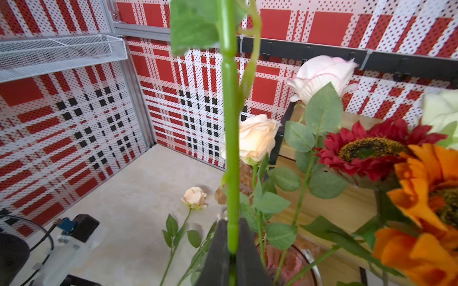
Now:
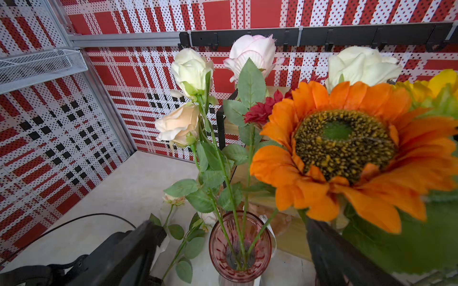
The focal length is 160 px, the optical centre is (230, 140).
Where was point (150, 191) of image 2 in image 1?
[168, 189]
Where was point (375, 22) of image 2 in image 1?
[457, 57]
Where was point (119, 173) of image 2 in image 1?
[138, 164]
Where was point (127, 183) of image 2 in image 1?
[146, 176]
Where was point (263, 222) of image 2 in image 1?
[307, 258]
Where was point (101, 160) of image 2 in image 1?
[122, 148]
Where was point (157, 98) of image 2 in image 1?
[189, 96]
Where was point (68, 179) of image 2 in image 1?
[90, 163]
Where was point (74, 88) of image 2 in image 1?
[109, 74]
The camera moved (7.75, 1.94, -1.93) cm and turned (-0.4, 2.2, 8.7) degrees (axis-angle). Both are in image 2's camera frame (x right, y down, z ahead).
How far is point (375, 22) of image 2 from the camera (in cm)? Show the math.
In image 1: (457, 57)
Lens distortion: small, but non-square pixels can throw off triangulation
Estimated depth ~ 31.1 cm
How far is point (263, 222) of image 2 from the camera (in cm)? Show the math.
In image 1: (307, 258)
Lens distortion: small, but non-square pixels can throw off triangulation
Estimated depth ~ 27.4 cm
